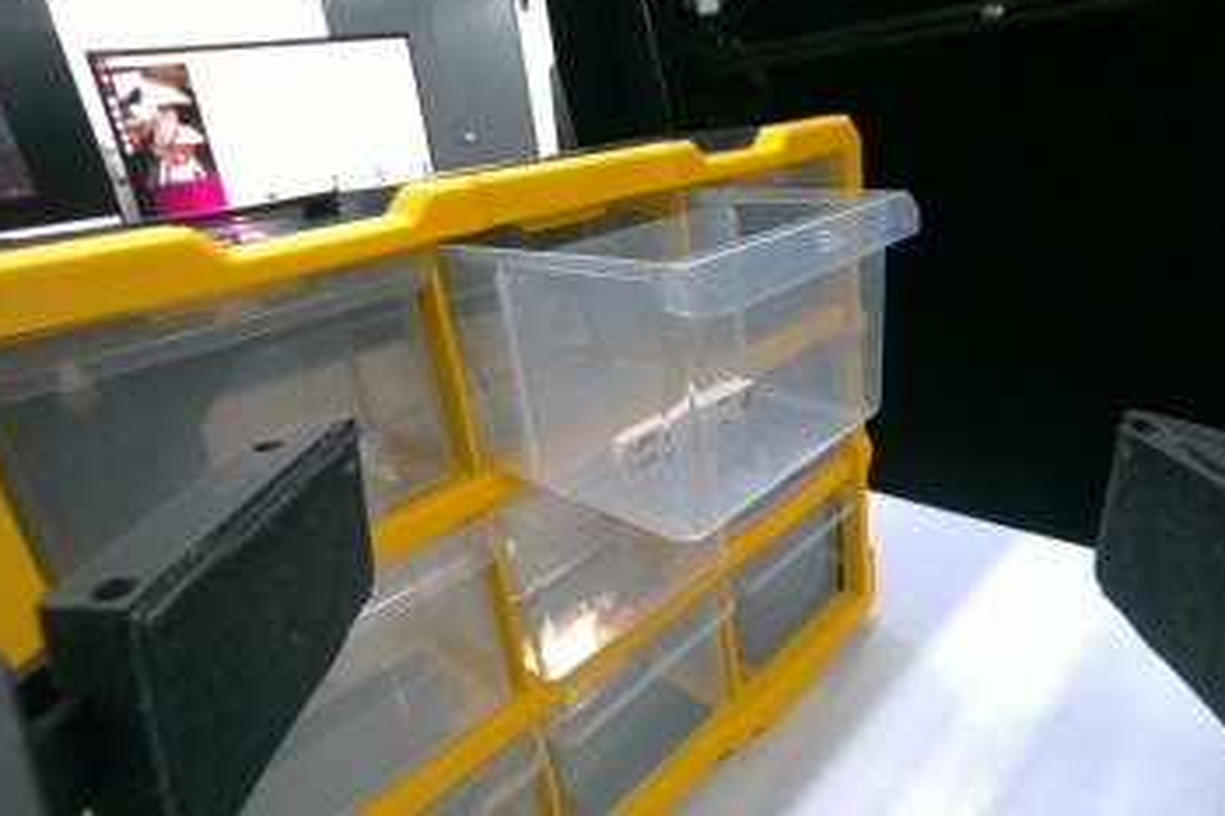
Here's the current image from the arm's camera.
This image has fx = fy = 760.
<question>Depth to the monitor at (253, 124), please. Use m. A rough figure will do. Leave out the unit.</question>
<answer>1.51</answer>
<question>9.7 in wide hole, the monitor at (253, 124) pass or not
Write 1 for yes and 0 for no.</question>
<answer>0</answer>
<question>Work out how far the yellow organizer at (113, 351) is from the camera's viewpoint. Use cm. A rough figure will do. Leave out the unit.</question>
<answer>18</answer>
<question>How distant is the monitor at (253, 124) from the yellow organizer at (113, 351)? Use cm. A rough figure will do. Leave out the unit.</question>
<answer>158</answer>
